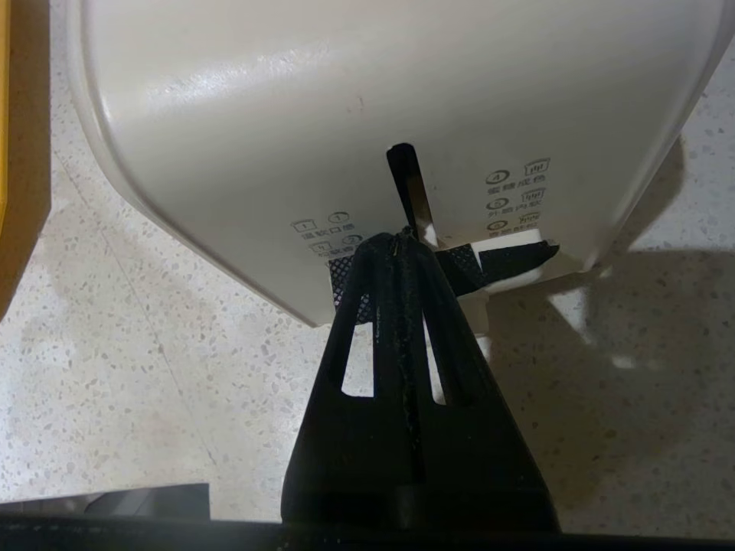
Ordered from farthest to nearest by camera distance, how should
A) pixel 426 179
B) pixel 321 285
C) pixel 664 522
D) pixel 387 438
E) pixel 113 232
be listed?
pixel 113 232 → pixel 664 522 → pixel 321 285 → pixel 426 179 → pixel 387 438

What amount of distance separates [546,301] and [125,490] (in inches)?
9.03

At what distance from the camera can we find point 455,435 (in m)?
0.08

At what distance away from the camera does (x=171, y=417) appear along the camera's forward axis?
25.0 centimetres

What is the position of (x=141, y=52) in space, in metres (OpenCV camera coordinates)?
(-0.039, -0.039, 0.083)

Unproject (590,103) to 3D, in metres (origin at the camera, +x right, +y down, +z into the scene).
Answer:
(0.040, -0.031, 0.090)

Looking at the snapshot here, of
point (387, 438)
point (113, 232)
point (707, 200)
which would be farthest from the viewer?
point (113, 232)

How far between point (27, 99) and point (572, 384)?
1.226 feet

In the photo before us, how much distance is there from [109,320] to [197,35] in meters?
0.23

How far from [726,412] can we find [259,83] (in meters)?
0.22

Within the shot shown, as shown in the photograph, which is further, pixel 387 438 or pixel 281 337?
pixel 281 337

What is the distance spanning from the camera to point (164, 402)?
0.25m

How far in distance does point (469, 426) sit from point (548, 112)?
2.25 inches

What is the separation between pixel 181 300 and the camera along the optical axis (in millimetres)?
263

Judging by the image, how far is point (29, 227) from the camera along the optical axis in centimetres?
29.5

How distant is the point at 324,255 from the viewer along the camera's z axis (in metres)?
0.13

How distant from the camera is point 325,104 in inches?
3.29

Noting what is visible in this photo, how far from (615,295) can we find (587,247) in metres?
0.07

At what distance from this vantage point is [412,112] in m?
0.09

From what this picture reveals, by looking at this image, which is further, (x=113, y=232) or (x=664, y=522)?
(x=113, y=232)

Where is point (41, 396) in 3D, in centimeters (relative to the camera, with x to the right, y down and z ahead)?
(-18.4, 6.8, 26.7)

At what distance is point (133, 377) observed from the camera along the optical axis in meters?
0.26

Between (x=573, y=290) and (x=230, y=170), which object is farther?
(x=573, y=290)
